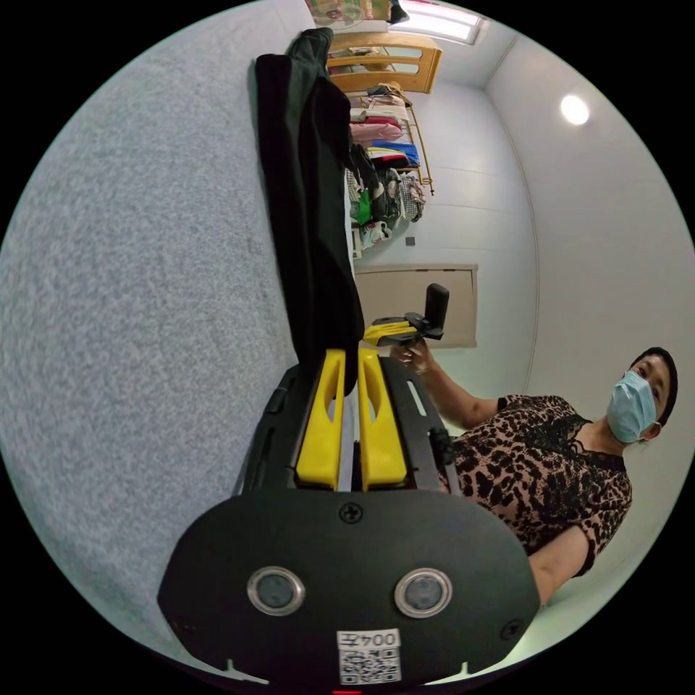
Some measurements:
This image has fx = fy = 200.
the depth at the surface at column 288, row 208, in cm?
17.0 centimetres
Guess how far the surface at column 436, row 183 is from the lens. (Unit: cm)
222.0 centimetres
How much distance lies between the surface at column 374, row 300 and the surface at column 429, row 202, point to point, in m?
1.728 metres
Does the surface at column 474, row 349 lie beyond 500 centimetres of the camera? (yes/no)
no
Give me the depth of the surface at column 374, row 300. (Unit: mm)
2925 millimetres
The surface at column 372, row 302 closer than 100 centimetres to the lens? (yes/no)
no
